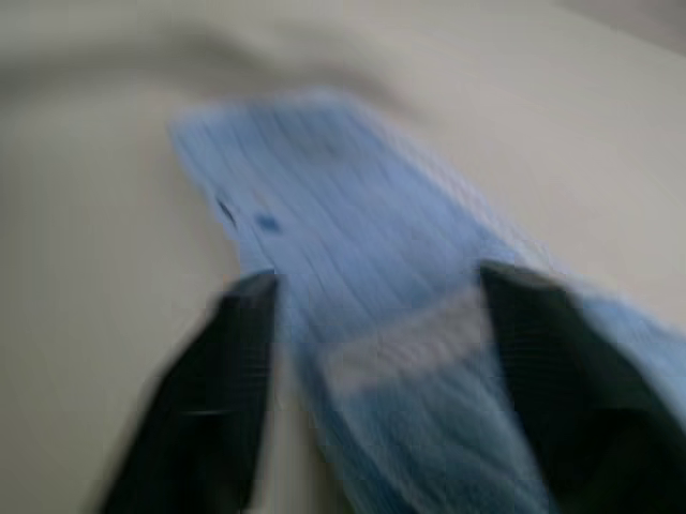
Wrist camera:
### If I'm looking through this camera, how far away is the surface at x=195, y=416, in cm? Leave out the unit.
6.2

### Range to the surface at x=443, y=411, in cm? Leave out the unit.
9.5

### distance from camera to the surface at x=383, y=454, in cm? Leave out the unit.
9.0

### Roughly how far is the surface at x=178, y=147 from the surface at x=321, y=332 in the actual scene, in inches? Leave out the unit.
5.2

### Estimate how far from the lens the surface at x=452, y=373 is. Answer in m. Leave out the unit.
0.101

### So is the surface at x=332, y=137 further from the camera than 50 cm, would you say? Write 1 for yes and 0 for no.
0

